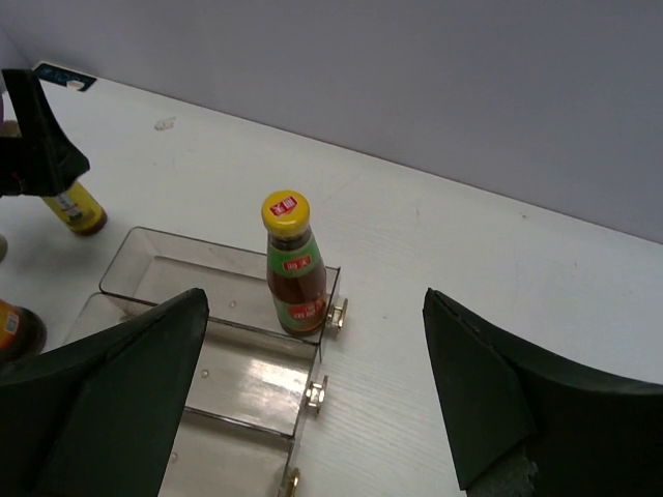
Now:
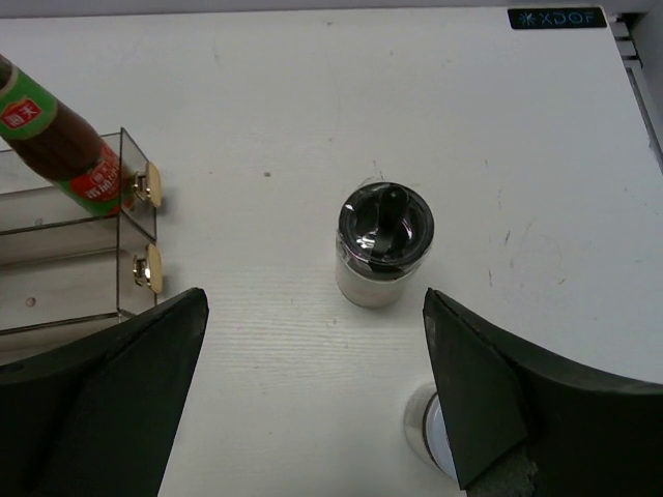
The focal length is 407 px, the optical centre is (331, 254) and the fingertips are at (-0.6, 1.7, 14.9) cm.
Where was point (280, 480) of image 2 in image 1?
out of view
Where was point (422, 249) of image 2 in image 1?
out of view
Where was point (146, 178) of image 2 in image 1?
[341, 312]
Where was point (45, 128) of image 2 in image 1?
[305, 273]
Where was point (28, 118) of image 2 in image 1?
[300, 266]
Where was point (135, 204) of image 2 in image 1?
[322, 329]
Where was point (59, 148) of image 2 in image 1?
[303, 284]
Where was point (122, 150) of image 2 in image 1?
[334, 287]
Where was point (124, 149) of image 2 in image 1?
[335, 286]
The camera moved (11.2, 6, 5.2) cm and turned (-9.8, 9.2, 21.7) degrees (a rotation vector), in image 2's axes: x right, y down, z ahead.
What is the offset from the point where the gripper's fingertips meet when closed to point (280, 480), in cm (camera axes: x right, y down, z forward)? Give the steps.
Match in image 1: out of view, so can't triangulate
Depth ≈ 30.6 cm
Right of the camera ≈ -3.9 cm
Down from the camera ≈ 17.2 cm
From the fingertips = (right, down, depth) - fingertips = (-3.9, 17.2, 30.6) - (-0.6, 1.7, 14.9) = (-3.3, 15.5, 15.7) cm
Between the fingers? no
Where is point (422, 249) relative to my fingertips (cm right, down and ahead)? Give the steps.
Match in image 1: out of view, so can't triangulate
Depth ≈ 25.3 cm
Right of the camera = (x - centre x) * depth / focal length = (422 - 331) * 25.3 / 407 = 5.7 cm
Down from the camera = (y - centre y) * depth / focal length = (249 - 254) * 25.3 / 407 = -0.3 cm
From the fingertips = (right, down, depth) - fingertips = (5.7, -0.3, 25.3) - (-0.6, 1.7, 14.9) = (6.3, -2.0, 10.4) cm
Between the fingers? no
